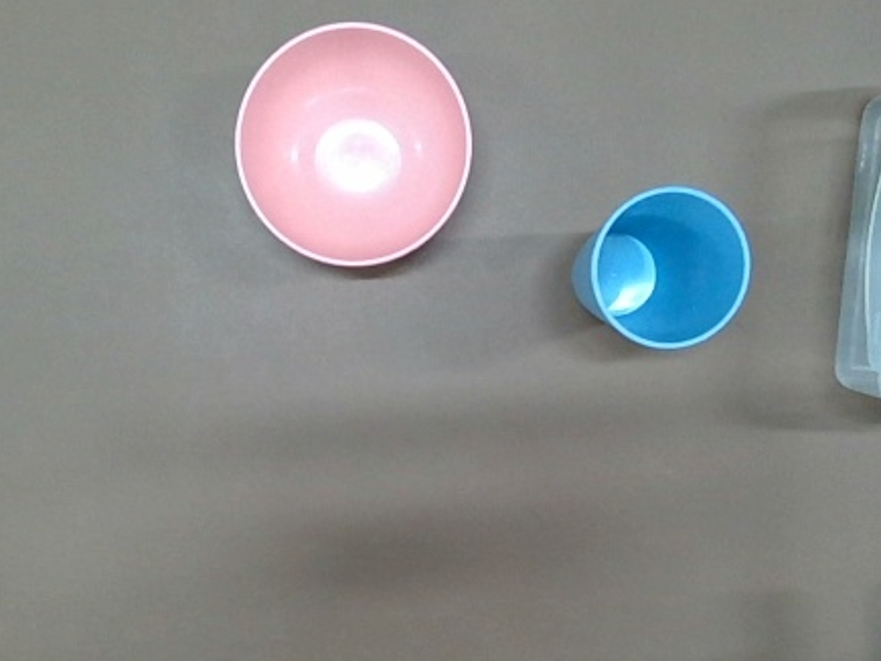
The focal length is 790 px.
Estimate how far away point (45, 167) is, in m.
0.497
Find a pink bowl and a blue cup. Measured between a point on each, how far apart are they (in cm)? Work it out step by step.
Pink bowl: at (355, 144), depth ≈ 48.6 cm
Blue cup: at (661, 272), depth ≈ 49.7 cm
Offset across the image ≈ 20.8 cm
Depth offset = 49.7 - 48.6 = 1.1 cm
Total distance = √(offset across the image² + depth offset²) = √(20.8² + 1.1²) = 20.8 cm
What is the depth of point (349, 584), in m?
0.533
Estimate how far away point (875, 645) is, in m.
0.542
